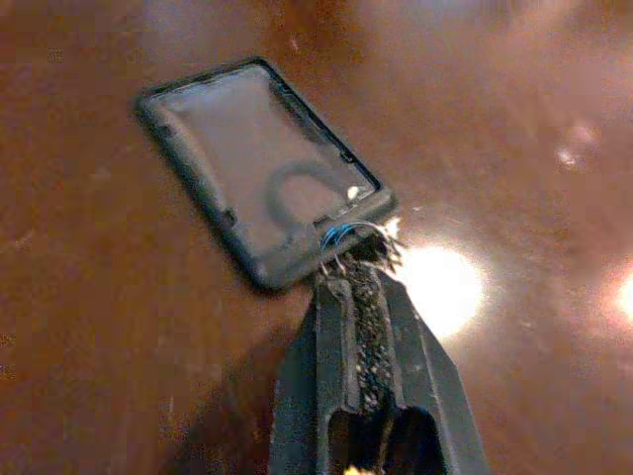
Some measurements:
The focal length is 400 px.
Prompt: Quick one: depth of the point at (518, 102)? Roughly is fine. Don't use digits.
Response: twenty centimetres

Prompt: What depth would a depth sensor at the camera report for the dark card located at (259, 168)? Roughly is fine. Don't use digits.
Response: fourteen centimetres

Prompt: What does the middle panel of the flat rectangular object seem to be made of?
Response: It seems to be made of clear plastic or glass.

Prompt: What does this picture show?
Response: A dark gripper reaches toward a flat, black-rimmed rectangular object with a see-through middle, on a shiny brown surface with bright light reflections.

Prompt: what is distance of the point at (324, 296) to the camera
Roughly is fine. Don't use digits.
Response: eight centimetres

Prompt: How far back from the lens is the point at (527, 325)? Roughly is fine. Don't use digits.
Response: thirteen centimetres

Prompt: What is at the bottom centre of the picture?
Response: Dark gripper jaws

